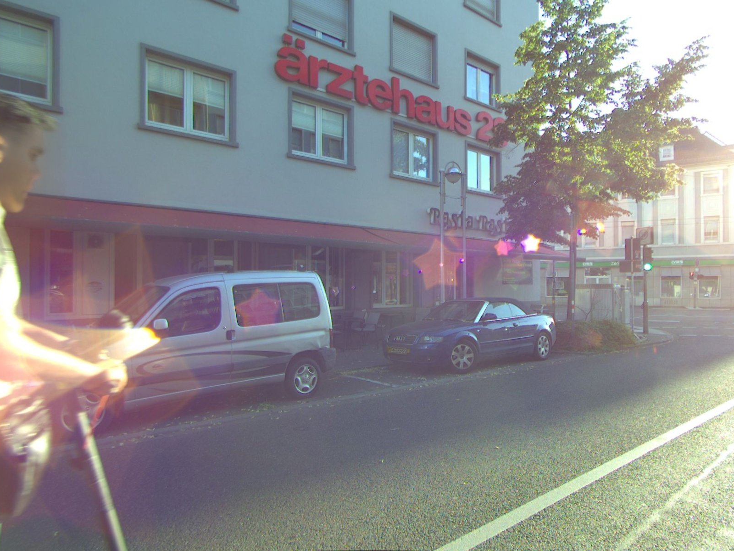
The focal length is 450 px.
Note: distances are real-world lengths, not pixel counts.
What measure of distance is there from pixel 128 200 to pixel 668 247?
135 feet

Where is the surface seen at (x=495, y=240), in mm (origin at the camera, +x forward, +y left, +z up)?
(15565, -4433, 1154)

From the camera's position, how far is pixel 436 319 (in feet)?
28.2

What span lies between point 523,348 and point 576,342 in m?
2.45

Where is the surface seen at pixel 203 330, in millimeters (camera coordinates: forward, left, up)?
(5492, 1976, -646)

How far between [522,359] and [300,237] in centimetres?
521

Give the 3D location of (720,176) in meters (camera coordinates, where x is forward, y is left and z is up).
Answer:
(35.66, -28.16, 7.61)

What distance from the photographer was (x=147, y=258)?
30.6ft

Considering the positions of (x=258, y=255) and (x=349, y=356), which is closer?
(x=349, y=356)

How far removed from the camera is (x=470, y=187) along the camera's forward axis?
15623mm

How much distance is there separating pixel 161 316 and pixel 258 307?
5.58 ft

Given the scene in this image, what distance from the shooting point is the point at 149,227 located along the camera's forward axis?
7.56m

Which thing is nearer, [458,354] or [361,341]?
[458,354]

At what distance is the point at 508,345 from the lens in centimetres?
913

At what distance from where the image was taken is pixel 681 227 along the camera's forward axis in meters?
36.8

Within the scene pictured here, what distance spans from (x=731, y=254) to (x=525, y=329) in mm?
35621

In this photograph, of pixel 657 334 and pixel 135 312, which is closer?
pixel 135 312

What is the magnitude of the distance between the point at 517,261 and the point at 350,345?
29.9 feet

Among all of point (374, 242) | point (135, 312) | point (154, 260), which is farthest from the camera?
point (374, 242)

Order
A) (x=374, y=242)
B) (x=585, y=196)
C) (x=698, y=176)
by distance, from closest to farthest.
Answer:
(x=374, y=242) → (x=585, y=196) → (x=698, y=176)

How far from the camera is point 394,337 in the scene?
27.9 feet

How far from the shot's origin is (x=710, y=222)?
118 feet

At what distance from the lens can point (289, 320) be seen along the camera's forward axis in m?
6.26
